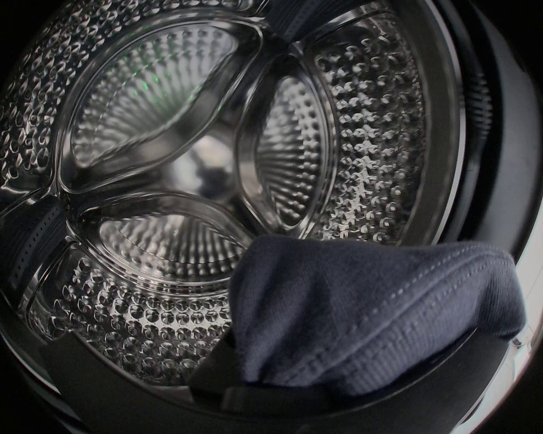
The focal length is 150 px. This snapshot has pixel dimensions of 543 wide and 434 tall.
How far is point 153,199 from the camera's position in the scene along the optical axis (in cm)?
17.2

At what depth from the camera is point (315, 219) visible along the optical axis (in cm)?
32.5

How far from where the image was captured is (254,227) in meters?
0.26

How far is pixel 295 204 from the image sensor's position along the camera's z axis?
12.14 inches

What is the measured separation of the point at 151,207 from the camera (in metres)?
0.18

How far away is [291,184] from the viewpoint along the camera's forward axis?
0.28 m

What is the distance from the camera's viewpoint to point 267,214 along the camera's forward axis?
0.873 feet
